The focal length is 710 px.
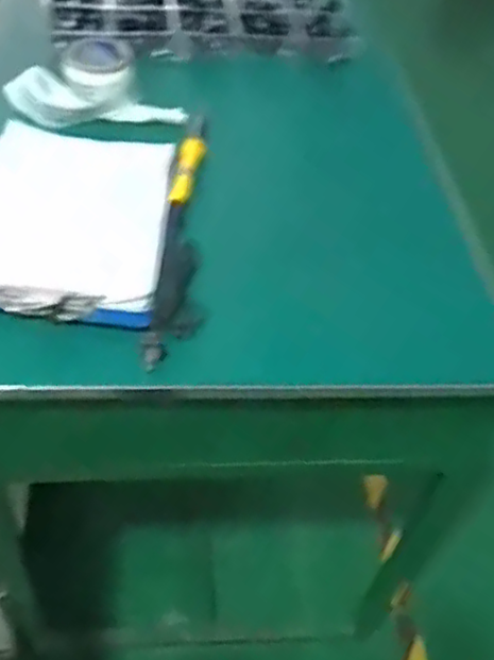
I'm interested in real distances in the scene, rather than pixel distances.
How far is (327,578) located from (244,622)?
6.90 inches

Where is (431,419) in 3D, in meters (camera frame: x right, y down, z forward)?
(0.211, 0.103, 0.822)

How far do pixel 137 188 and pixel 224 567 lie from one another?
76.1cm

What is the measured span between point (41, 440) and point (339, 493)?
745 mm

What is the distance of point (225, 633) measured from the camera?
1.287m

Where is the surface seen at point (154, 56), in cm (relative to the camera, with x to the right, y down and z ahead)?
(-13.9, -40.8, 109.2)

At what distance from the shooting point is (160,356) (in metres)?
0.695

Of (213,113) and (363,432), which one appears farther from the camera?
(213,113)

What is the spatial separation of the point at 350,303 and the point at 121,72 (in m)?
0.474

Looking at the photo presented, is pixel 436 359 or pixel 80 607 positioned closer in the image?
pixel 436 359

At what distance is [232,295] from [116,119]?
0.345 m

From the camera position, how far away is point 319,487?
4.337 ft

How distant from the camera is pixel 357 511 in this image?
132.9cm

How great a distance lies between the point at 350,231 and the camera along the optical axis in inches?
33.84

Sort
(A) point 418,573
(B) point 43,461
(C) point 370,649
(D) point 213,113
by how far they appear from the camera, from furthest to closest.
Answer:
(A) point 418,573
(C) point 370,649
(D) point 213,113
(B) point 43,461

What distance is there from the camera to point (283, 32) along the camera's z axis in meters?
1.179

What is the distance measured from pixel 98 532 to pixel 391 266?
729 millimetres

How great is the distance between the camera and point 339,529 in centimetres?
132.6

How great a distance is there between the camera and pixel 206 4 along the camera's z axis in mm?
1196

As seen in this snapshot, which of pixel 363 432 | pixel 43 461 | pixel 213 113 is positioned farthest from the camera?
pixel 213 113

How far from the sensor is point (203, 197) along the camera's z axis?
86.8cm

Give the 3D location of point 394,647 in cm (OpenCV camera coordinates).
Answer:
(25.9, 55.6, 122.7)

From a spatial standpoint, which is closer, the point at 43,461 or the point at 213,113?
the point at 43,461
